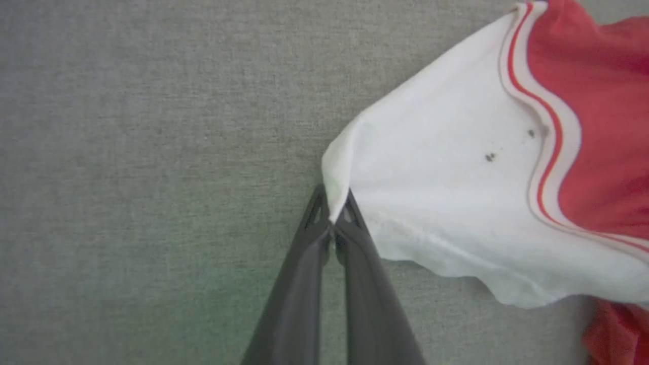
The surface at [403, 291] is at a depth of 11.5 cm.
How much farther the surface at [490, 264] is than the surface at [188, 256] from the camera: 2.4 cm.
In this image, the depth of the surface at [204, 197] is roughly 10.5 cm.
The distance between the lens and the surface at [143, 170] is 10.3 cm.
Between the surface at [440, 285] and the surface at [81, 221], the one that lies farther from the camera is the surface at [440, 285].
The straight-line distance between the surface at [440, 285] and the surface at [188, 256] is 11.8 cm.
